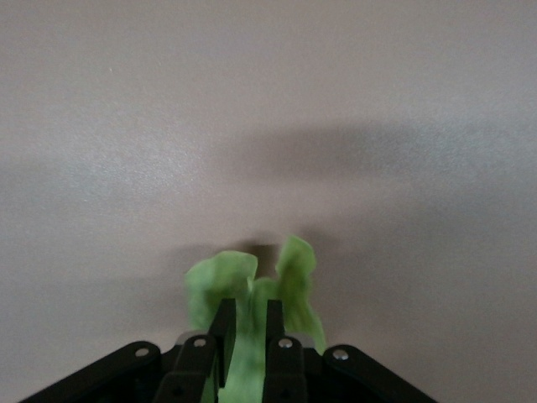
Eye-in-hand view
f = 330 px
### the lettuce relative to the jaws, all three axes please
left by 1.4 cm, then up by 2.4 cm, then forward by 0.8 cm

